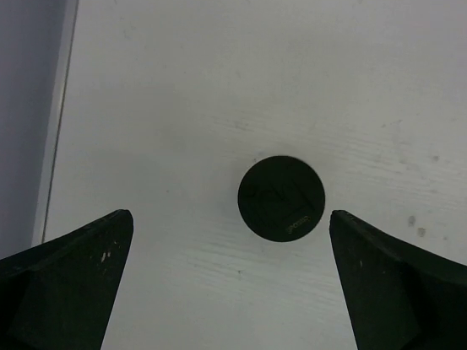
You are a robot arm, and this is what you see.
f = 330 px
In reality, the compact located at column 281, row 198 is 5.6 centimetres wide.
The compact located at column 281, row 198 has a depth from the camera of 21.6 centimetres.
